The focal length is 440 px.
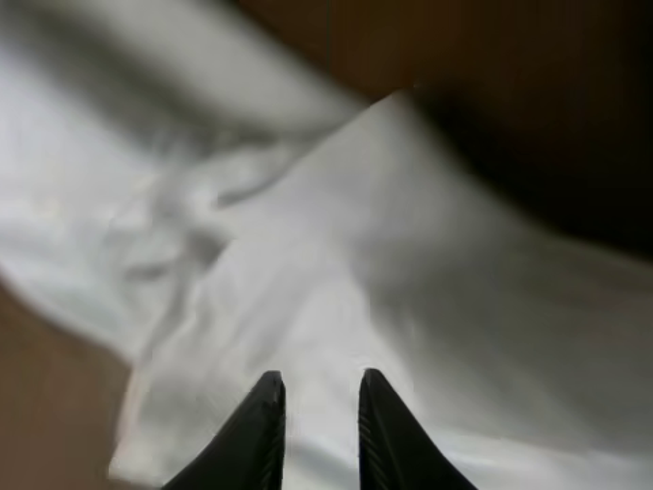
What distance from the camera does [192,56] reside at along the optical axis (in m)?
0.179

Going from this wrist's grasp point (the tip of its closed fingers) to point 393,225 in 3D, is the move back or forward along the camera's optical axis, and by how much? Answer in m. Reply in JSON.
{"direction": "forward", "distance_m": 0.077}

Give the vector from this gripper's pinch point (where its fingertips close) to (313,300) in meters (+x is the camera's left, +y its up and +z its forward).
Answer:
(0.004, 0.012, 0.088)

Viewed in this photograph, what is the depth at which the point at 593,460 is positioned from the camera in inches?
6.36

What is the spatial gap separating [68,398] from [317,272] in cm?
14.2

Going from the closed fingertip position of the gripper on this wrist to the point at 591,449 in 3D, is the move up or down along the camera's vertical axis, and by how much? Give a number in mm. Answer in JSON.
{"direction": "down", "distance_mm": 41}

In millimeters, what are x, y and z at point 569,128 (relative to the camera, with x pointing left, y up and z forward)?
(-86, 41, 157)

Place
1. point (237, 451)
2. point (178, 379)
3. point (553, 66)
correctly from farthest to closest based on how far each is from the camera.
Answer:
point (178, 379), point (553, 66), point (237, 451)

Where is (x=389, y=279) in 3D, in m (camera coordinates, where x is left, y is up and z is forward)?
(-0.025, -0.014, 0.174)

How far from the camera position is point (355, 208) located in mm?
174

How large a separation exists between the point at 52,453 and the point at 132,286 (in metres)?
0.103

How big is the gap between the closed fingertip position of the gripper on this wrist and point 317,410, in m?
0.099

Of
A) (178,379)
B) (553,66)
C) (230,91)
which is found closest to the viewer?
(553,66)

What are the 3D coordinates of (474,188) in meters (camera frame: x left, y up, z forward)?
(-0.055, 0.021, 0.165)

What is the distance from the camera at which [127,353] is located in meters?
0.204

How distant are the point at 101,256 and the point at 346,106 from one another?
0.128m

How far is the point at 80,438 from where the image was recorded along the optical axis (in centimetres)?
21.5

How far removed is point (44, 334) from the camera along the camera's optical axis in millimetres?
212

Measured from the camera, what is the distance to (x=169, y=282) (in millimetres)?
194

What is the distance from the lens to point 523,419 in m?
0.167

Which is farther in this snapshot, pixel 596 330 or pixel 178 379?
pixel 178 379

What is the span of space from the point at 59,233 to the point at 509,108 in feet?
0.656

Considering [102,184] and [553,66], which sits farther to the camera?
[102,184]

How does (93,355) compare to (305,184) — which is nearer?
(305,184)

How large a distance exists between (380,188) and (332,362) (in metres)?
0.074

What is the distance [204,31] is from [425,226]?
11.8 cm

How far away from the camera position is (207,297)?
0.192 metres
